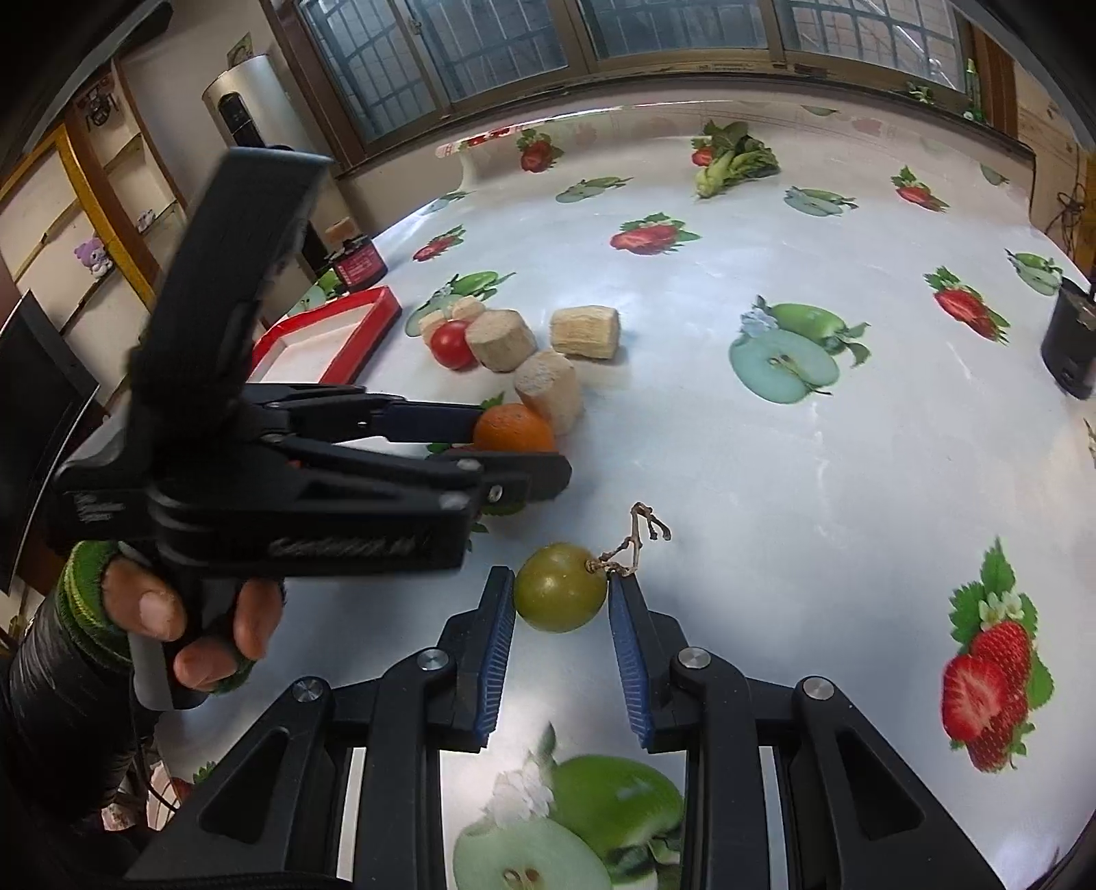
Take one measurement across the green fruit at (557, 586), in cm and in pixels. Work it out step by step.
Real size ≈ 2.5 cm
Opposite edges: (529, 558), (590, 619)
Size in pixels = √((590 - 529)² + (619 - 558)²) = 86 px
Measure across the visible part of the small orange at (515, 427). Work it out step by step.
Real size ≈ 3.3 cm
Opposite edges: (475, 427), (550, 427)
Size in pixels = 550 - 475 = 75 px
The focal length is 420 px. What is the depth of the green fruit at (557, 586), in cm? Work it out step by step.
Distance = focal length · real size / size in pixels = 420 · 2.5 / 86 = 12.2 cm
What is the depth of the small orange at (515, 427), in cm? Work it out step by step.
Distance = focal length · real size / size in pixels = 420 · 3.3 / 75 = 18.5 cm
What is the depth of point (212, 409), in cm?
7.6
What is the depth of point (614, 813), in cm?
10.5
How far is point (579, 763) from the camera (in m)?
0.12
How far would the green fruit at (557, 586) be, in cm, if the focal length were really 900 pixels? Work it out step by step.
Distance = focal length · real size / size in pixels = 900 · 2.5 / 86 = 26.2 cm
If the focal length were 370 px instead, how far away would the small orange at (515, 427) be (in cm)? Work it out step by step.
Distance = focal length · real size / size in pixels = 370 · 3.3 / 75 = 16.3 cm
